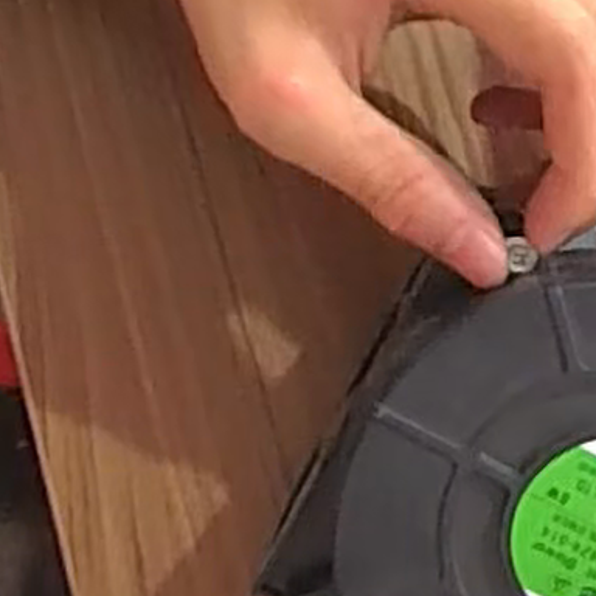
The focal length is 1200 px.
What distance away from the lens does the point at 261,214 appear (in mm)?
348

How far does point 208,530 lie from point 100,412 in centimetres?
4.6

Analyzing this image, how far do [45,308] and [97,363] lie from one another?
0.024 metres

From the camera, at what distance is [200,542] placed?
1.104 ft

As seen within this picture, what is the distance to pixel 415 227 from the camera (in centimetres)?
26.2

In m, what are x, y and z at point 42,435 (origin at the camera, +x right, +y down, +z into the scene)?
(-0.073, 0.039, 0.349)

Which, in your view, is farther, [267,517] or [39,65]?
[39,65]

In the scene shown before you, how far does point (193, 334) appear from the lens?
347 millimetres

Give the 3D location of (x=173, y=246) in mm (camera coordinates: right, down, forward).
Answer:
(-36, -15, 352)

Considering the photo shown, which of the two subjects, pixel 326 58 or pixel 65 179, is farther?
pixel 65 179

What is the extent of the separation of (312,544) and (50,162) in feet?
0.471

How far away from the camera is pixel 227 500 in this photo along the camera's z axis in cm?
33.7

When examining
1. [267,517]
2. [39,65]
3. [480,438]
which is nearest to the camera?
[480,438]

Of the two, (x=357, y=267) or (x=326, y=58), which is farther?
(x=357, y=267)

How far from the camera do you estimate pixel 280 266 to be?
34.6 centimetres

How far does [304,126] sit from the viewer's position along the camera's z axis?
0.262 meters

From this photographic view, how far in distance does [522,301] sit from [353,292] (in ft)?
0.308

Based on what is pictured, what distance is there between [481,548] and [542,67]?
0.104 metres

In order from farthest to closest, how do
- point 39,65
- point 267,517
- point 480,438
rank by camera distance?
point 39,65 → point 267,517 → point 480,438

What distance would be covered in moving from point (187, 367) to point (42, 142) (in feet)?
0.273

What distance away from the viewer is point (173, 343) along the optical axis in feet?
1.139

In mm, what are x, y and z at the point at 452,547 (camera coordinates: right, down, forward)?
(34, 55, 262)

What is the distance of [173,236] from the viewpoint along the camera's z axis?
35.2 centimetres
